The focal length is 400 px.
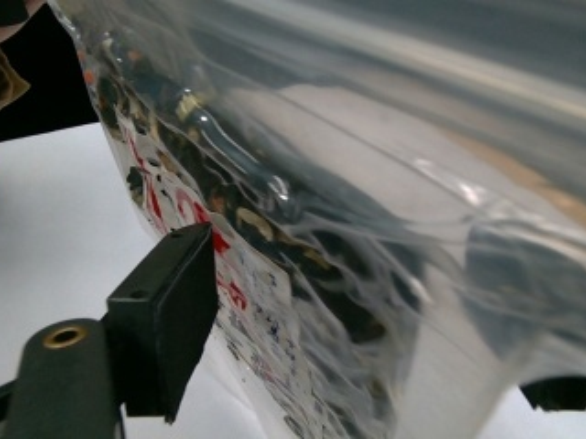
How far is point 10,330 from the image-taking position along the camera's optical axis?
0.30 m

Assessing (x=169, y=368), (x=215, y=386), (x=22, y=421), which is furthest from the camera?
(x=215, y=386)

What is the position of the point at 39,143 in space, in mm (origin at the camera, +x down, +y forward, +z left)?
(-89, 472, 295)

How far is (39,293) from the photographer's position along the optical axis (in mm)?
319

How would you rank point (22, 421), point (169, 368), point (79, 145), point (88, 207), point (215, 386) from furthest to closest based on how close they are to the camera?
point (79, 145), point (88, 207), point (215, 386), point (169, 368), point (22, 421)

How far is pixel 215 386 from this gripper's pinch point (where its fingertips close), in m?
0.19

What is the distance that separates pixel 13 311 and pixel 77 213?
0.356 feet

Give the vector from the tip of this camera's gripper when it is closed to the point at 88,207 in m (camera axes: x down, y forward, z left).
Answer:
(-0.018, 0.278, 0.210)

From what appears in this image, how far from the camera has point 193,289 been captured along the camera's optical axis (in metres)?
0.08

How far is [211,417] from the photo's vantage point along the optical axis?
24.8 cm

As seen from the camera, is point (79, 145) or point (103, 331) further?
point (79, 145)

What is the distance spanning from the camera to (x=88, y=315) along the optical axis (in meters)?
0.30

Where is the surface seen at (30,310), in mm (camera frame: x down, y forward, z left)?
(69, 309, 200)

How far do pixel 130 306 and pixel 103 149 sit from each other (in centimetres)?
45.0

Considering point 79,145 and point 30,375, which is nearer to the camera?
point 30,375

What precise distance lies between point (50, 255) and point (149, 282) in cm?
33.5

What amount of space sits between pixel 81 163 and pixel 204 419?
321 mm

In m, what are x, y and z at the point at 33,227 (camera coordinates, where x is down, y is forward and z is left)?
(0.008, 0.373, 0.238)

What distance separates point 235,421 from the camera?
246 mm

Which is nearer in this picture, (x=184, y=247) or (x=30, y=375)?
(x=30, y=375)

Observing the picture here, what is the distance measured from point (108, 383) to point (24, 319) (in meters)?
0.31

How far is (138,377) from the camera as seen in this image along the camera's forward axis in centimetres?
6.4

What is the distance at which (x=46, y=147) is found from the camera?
46.5 centimetres

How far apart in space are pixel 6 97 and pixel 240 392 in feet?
0.84

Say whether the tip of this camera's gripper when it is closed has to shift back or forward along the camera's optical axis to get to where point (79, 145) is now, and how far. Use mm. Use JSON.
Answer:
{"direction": "forward", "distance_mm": 354}

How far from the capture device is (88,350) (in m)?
0.06
